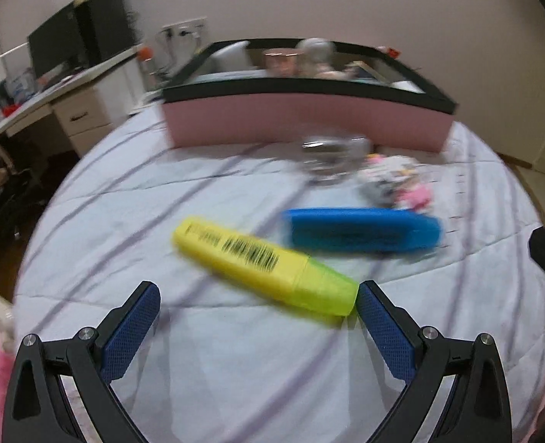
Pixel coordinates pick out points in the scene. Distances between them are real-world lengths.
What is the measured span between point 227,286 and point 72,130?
116.9 centimetres

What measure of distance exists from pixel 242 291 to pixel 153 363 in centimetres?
6.1

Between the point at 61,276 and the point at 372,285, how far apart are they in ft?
0.639

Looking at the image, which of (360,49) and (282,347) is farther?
(360,49)

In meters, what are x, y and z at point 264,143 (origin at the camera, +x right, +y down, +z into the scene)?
(-0.007, -0.067, 0.197)

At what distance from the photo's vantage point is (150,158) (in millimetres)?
190

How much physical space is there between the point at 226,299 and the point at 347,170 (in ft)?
0.423

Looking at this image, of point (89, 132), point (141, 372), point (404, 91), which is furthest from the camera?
point (89, 132)

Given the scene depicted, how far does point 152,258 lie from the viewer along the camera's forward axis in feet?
0.420

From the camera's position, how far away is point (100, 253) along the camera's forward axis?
5.01 inches

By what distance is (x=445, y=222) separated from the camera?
0.467 feet

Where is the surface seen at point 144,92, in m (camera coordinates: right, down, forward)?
(-0.671, -0.686, 0.986)

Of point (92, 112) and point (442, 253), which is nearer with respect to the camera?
point (442, 253)

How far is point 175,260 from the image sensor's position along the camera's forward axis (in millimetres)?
128

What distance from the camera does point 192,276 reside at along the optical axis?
0.122m

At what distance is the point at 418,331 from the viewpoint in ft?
0.221

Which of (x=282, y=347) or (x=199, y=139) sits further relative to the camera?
(x=199, y=139)

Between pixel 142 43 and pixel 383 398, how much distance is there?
1.518m

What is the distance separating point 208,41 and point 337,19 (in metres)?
0.697

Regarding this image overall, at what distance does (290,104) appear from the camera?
0.172 meters

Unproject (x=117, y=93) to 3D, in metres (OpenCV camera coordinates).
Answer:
(-0.679, -0.570, 0.767)

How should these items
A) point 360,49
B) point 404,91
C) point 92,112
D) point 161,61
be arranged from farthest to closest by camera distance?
1. point 161,61
2. point 92,112
3. point 360,49
4. point 404,91

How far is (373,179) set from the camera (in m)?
0.142
